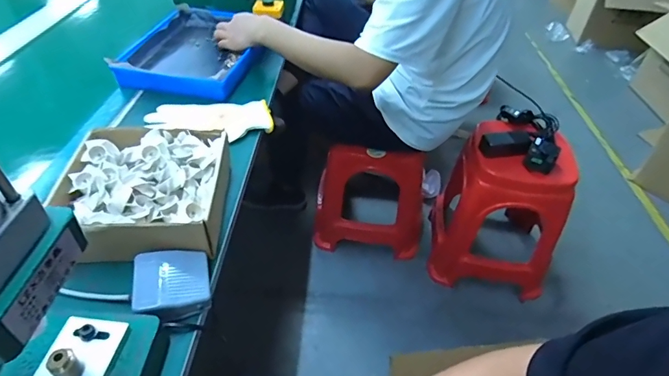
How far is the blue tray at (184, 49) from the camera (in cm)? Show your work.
Opposite edges: (105, 58), (243, 78)
True size ≈ 30.6 cm
Apparent size = √((243 - 105)² + (78 - 58)²) = 139 px
Focal length ≈ 410 px
Depth = focal length · true size / apparent size = 410 · 30.6 / 139 = 90.3 cm
